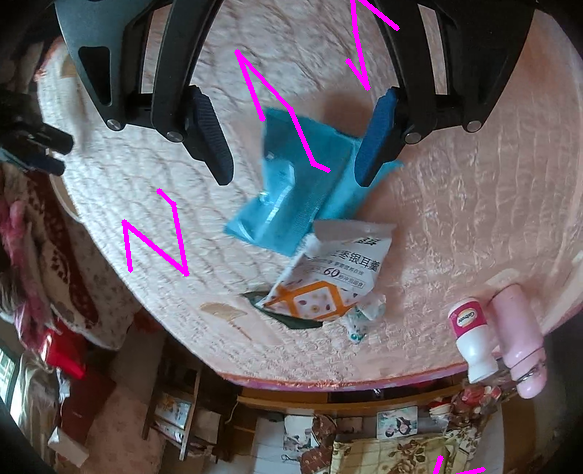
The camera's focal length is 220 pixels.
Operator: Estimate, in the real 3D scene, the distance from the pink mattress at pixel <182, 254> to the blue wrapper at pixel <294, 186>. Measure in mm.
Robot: around 163 millimeters
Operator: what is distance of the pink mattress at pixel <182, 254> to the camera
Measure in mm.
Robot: around 224 millimeters
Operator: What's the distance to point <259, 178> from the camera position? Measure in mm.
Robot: around 161 millimeters
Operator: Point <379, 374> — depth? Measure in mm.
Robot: around 386 millimeters
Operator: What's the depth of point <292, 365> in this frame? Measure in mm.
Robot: around 380 millimeters
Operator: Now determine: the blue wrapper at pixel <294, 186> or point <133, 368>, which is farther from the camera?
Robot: point <133, 368>
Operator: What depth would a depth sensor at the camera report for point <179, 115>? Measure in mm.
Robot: around 62 millimeters
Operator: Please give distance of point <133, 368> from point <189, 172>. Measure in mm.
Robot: around 1640 millimeters
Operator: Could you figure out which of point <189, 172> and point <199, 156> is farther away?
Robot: point <189, 172>
